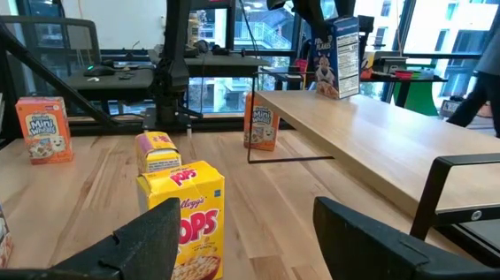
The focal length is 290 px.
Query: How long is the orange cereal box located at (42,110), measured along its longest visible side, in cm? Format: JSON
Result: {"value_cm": 12.9}
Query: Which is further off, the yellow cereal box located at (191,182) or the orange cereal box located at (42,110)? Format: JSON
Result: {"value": "orange cereal box"}
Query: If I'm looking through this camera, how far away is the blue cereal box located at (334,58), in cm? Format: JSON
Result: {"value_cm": 45.0}
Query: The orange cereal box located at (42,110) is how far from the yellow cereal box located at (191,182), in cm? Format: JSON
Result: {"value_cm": 42.0}
